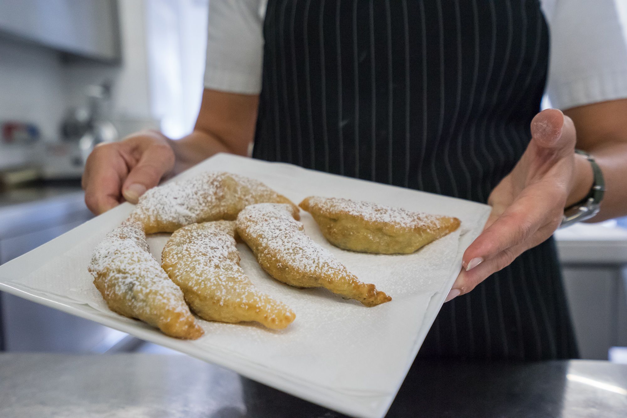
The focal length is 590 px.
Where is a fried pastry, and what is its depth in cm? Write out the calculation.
Position in the image: (200, 201)
Endpoints: (131, 213), (287, 198)
Size in pixels = √((287 - 131)² + (213 - 198)²) = 157 px
Real size ≈ 12.4 cm
Distance from the camera = focal length · real size / size in pixels = 590 · 12.4 / 157 = 46.6 cm
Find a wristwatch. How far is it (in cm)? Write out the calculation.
Position in the image: (589, 199)
Endpoints: (575, 223), (598, 164)
Size in pixels = √((598 - 575)² + (223 - 164)²) = 63 px
Real size ≈ 5.3 cm
Distance from the camera = focal length · real size / size in pixels = 590 · 5.3 / 63 = 49.6 cm
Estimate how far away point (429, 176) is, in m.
0.546
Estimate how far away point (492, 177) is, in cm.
54.0
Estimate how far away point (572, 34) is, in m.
0.536
